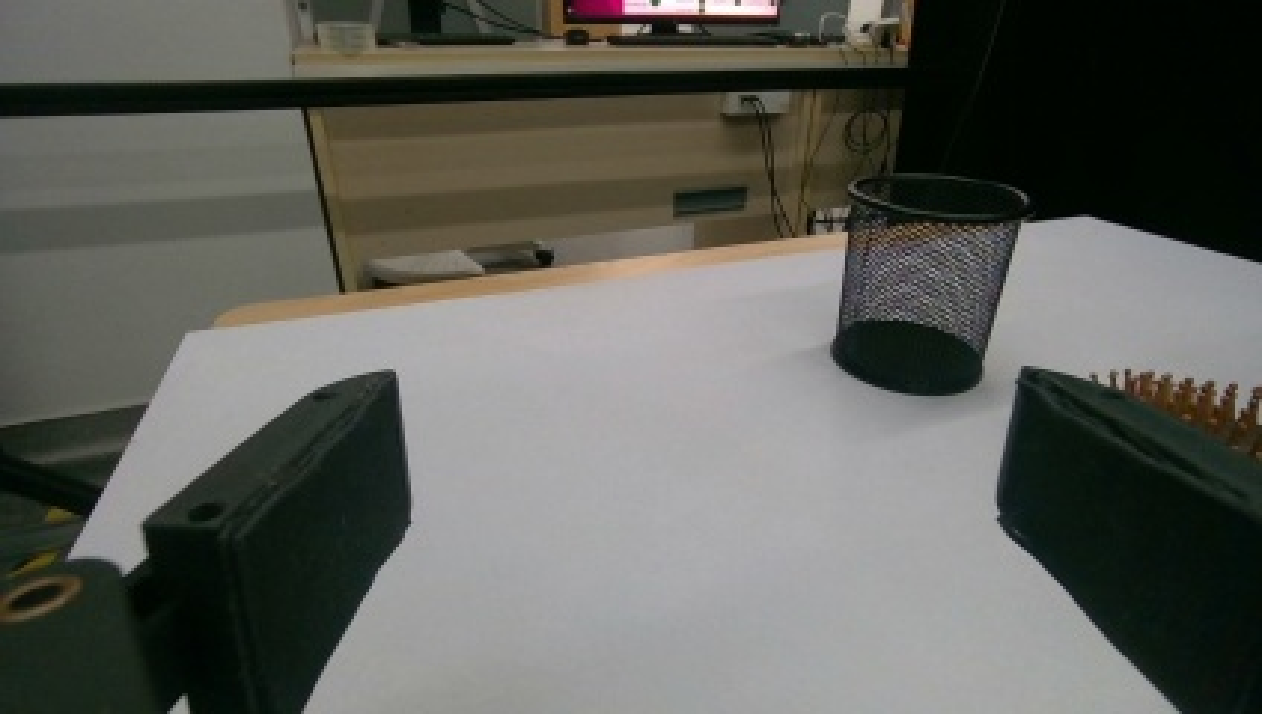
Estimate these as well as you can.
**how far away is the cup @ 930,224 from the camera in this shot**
about 30.1 cm

